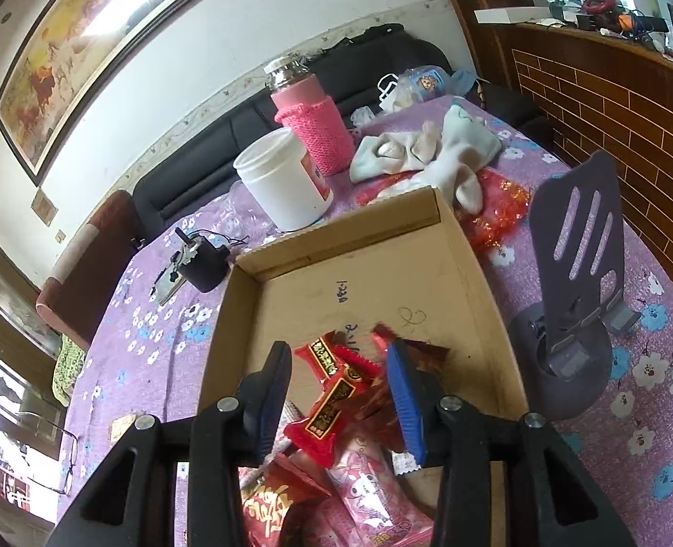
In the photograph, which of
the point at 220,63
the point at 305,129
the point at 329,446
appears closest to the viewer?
the point at 329,446

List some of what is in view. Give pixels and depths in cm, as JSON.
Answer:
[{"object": "dark phone stand", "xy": [576, 295], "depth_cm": 8.6}, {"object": "dark red packet", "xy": [429, 356], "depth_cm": 16.5}, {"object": "pink packet", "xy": [375, 492], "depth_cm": 11.6}, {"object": "pink-sleeved bottle", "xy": [314, 122], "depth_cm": 34.0}, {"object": "shallow cardboard box", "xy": [366, 258], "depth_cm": 25.0}, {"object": "white tub", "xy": [286, 183], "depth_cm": 30.2}]

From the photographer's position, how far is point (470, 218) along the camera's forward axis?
0.227 m

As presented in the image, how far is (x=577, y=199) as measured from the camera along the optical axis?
2.86 inches

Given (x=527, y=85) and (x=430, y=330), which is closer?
(x=430, y=330)

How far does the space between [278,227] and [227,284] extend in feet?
0.397

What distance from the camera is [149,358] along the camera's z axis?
32.8cm

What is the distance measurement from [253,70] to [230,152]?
484 millimetres

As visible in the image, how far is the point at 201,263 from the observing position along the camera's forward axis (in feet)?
1.110

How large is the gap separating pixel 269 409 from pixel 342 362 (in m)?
0.093

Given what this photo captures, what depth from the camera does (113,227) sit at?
133.3 centimetres

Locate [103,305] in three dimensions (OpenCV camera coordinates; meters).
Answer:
(-1.247, 0.169, 1.158)

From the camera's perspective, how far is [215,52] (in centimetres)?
108.2

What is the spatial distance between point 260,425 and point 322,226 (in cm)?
19.5

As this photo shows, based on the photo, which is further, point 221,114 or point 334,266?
point 221,114

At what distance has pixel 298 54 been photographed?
3.765ft

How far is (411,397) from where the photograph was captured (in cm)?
8.0

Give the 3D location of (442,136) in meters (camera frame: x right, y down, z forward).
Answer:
(0.108, -0.140, 0.256)
